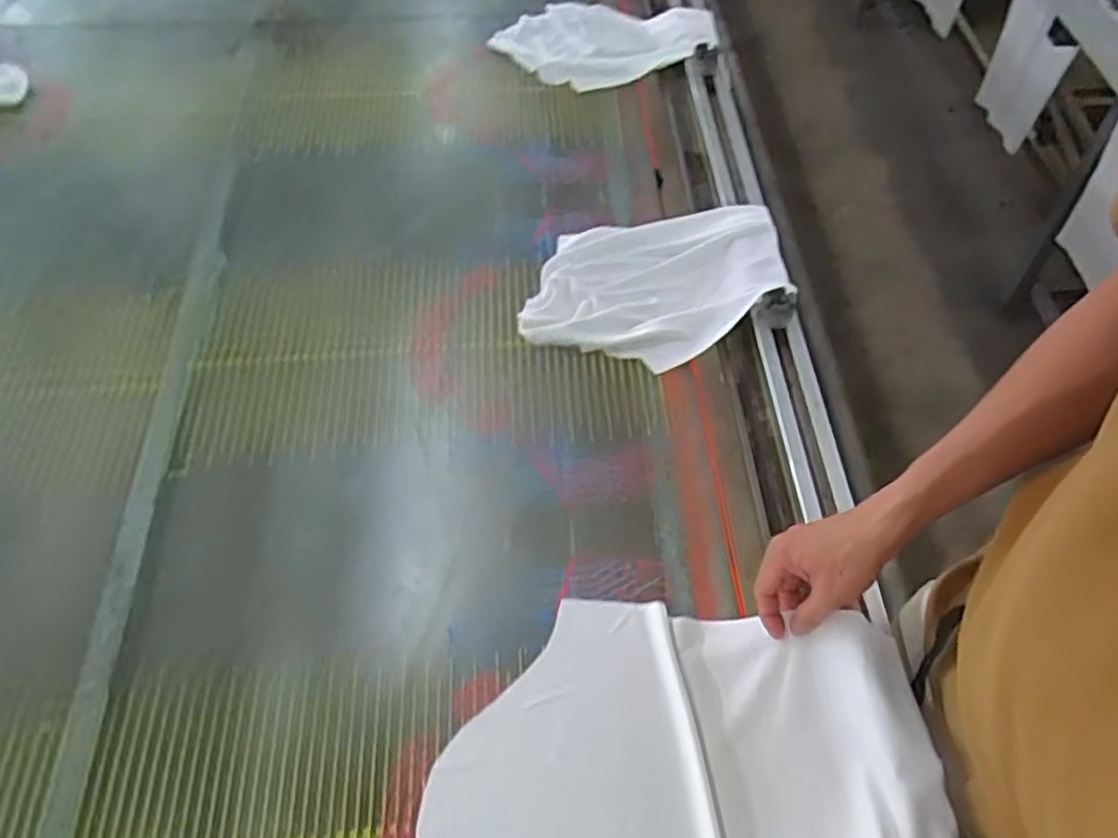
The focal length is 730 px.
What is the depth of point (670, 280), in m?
0.836
